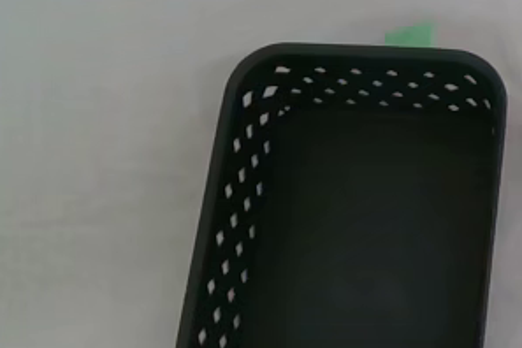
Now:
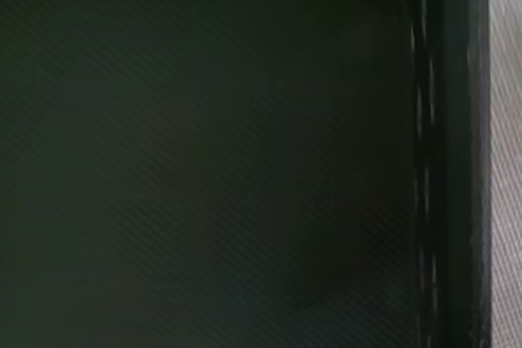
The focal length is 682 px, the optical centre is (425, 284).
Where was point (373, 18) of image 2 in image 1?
[480, 154]
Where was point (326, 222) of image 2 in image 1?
[454, 219]
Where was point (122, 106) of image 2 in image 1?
[391, 174]
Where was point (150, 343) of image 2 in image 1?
[385, 254]
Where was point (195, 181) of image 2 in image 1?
[411, 201]
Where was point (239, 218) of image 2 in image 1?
[424, 215]
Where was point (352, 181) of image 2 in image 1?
[465, 206]
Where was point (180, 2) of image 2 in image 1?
[416, 144]
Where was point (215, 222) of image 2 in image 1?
[415, 215]
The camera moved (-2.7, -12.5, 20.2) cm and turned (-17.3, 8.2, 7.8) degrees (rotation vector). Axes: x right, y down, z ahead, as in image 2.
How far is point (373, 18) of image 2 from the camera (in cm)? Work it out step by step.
Same point in image 1: (480, 154)
Lens distortion: small
Corrected for the turn = (480, 154) rotated by (17.3, -8.2, -7.8) degrees = (347, -80)
Shift in y = -80 - 18 = -98 px
Pixels from centre = -80 - 284 = -364 px
Depth = (focal length · move down - pixels from centre · move ahead) / shift = (682 · (-12.5) - (-364) · 20.2) / (-98) = (-8525 - (-7352.8)) / (-98) = -1172.2 / (-98) = 12.0 cm
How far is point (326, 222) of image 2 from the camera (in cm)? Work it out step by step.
Same point in image 1: (454, 219)
Lens distortion: small
Corrected for the turn = (454, 219) rotated by (17.3, -8.2, -7.8) degrees = (329, 1)
Shift in y = 1 - 222 = -221 px
Pixels from centre = 1 - 284 = -283 px
Depth = (focal length · move down - pixels from centre · move ahead) / shift = (682 · (-12.5) - (-283) · 20.2) / (-221) = (-8525 - (-5716.6)) / (-221) = -2808.4 / (-221) = 12.7 cm
